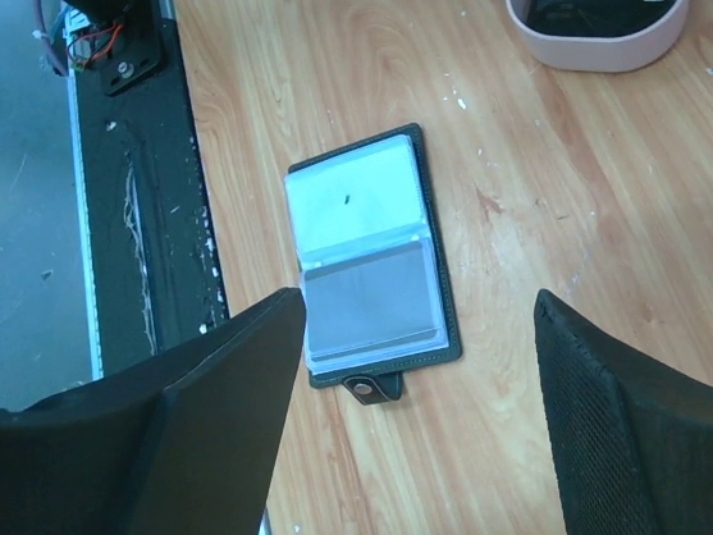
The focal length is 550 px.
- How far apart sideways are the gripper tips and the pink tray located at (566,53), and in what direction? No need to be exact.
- For the pink tray located at (566,53): 0.08 meters right.
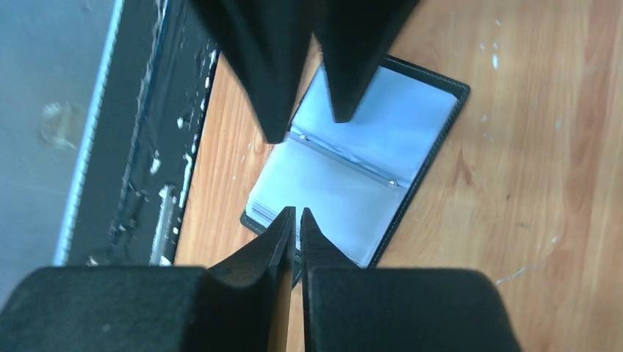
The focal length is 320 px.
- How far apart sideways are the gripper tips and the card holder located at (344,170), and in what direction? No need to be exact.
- For the card holder located at (344,170): 0.03 meters right.
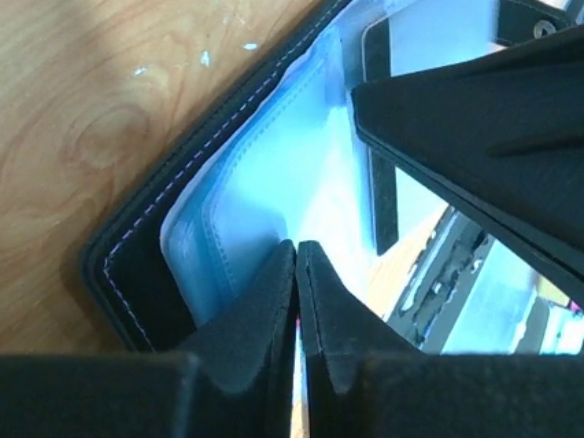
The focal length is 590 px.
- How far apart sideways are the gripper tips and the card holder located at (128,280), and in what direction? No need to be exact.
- For the card holder located at (128,280): 0.03 meters left.
